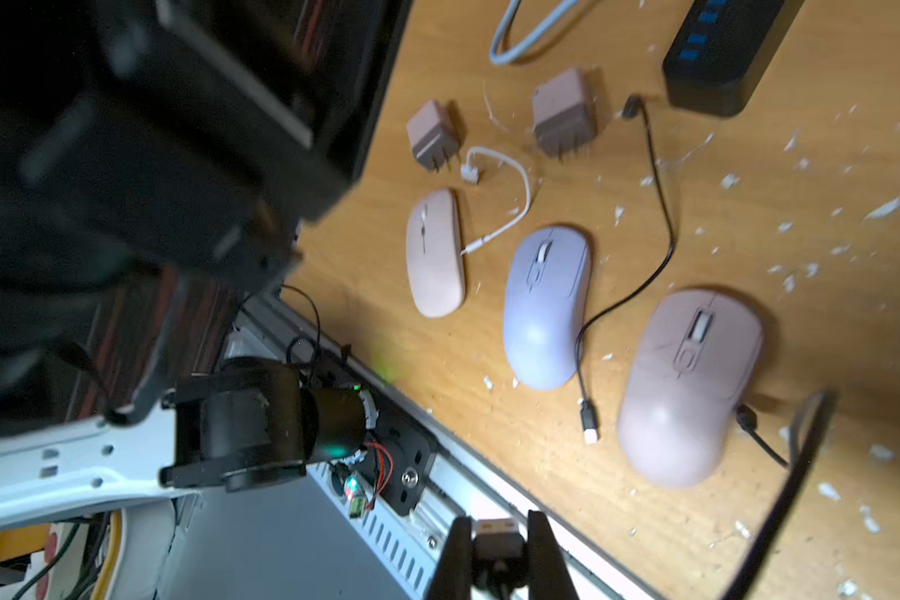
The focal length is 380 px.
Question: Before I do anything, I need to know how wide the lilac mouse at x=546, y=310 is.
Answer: about 0.06 m

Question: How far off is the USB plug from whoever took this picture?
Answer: about 0.08 m

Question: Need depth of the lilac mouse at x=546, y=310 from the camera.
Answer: about 0.26 m

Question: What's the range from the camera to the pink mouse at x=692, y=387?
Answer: about 0.20 m

